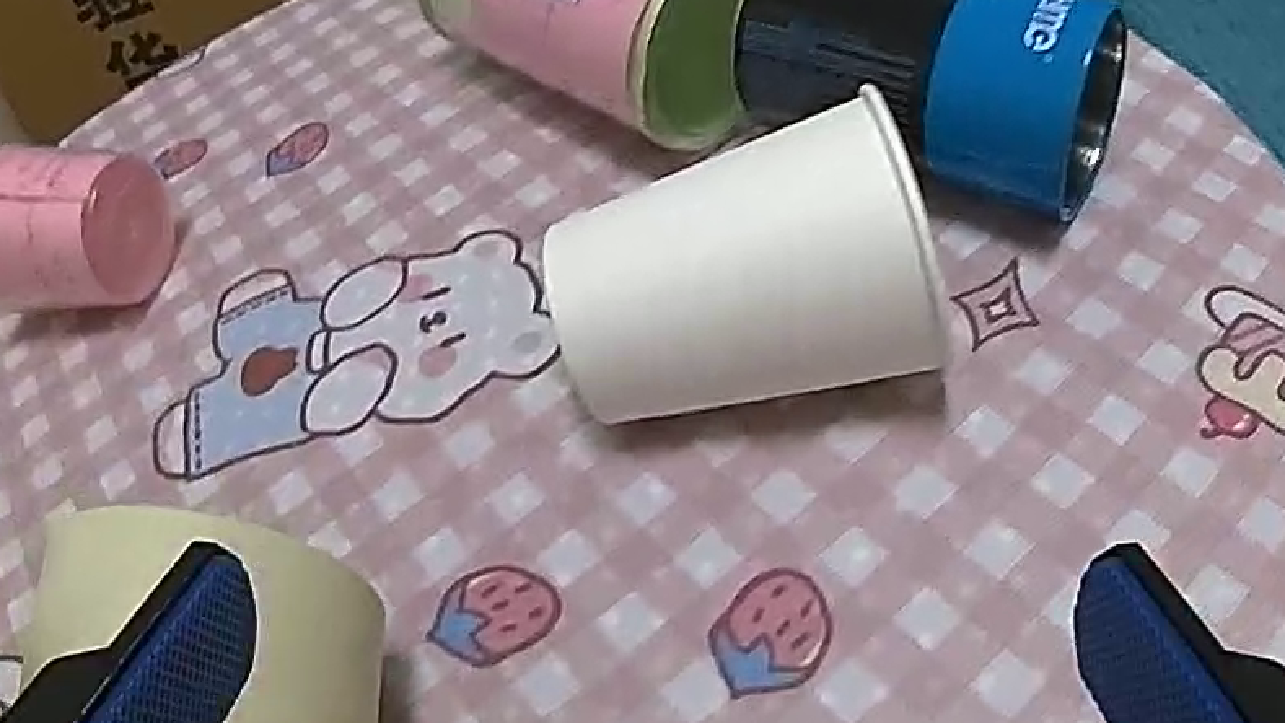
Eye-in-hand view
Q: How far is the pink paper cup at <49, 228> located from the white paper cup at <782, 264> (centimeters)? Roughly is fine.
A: ~25 centimeters
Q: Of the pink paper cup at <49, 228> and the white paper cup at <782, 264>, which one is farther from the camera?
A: Probably the pink paper cup.
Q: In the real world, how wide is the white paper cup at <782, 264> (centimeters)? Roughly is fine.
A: Around 6 centimeters, I'd say.
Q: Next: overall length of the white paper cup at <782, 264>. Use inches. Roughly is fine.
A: 3 inches or so.
